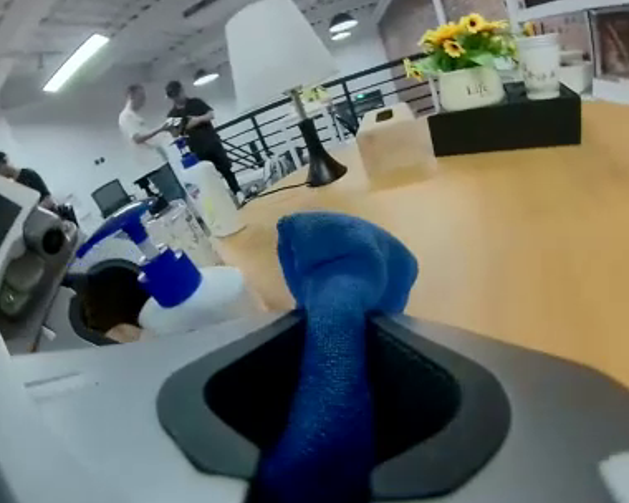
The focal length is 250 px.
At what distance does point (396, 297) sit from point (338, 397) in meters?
0.05

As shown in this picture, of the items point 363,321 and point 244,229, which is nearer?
point 363,321

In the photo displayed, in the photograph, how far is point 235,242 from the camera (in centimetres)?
44.0

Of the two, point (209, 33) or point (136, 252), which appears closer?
point (136, 252)

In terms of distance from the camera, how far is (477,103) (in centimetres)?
32.8

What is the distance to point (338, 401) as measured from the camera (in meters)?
0.09

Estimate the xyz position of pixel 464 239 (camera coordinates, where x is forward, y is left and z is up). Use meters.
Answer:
(0.232, -0.153, 0.007)

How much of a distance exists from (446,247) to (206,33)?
4981 millimetres

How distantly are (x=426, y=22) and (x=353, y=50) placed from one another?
173.6 centimetres

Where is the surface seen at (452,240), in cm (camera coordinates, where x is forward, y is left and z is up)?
(23.8, -14.2, 0.6)

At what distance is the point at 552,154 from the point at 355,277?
385mm

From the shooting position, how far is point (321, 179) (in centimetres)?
49.4

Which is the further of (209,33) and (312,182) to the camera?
(209,33)

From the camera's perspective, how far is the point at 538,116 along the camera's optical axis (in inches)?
9.77

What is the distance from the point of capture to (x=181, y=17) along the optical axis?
2369mm

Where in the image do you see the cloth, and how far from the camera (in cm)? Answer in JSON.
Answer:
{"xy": [336, 335], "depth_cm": 9.7}

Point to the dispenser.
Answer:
(166, 278)

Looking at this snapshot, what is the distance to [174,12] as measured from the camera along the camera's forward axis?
219.2 cm

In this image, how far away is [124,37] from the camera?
227.5cm
